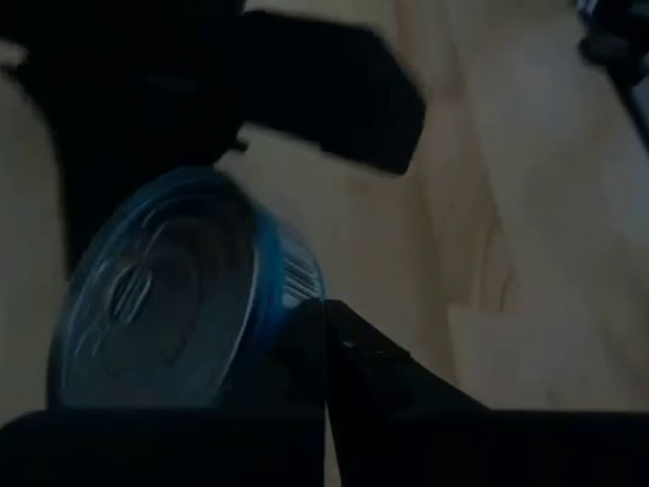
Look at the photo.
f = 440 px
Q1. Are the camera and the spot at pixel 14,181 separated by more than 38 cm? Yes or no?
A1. no

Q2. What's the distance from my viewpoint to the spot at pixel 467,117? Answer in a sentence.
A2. The spot at pixel 467,117 sits 29.2 cm from the camera.

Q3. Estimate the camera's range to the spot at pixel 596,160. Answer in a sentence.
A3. The distance from the camera to the spot at pixel 596,160 is 31.2 cm.

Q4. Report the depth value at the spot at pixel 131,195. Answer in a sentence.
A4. The distance between the lens and the spot at pixel 131,195 is 13.1 cm.

